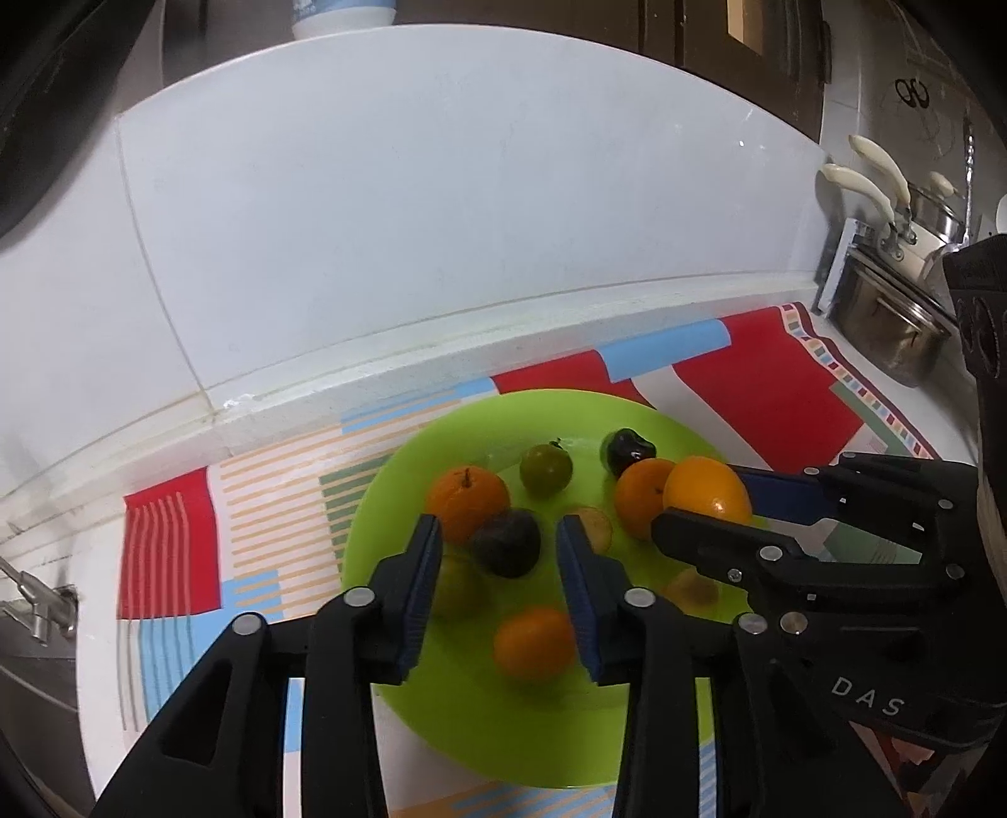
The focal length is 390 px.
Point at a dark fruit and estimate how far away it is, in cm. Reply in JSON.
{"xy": [628, 448], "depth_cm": 19.9}
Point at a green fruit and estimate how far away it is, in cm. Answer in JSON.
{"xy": [545, 467], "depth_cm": 19.4}
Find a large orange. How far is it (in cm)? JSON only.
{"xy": [707, 491], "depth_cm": 11.8}
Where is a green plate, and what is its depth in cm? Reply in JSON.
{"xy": [567, 743], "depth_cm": 11.0}
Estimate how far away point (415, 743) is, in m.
0.119
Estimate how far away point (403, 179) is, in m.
0.168
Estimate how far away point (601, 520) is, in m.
0.177
